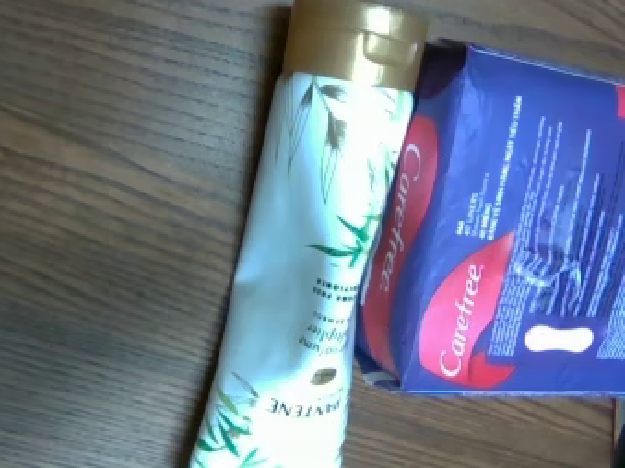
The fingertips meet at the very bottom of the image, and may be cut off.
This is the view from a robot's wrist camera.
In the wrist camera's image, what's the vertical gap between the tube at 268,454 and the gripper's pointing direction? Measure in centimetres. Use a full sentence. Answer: Viewed through the wrist-mounted camera, the tube is displaced vertically from the gripper's boresight by 10.1 cm down.
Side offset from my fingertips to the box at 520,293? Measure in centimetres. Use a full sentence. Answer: The left/right gap between the gripper fingers and the box at 520,293 measures 8.2 cm to the right.
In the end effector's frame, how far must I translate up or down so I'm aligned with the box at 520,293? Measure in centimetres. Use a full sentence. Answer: For the arm to point straight at the box at 520,293, its up/down shift in gripper coordinates is 3.7 cm down.
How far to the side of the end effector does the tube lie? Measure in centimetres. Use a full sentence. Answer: With respect to the gripper tips, the lateral displacement of the tube is 0.7 cm to the left.
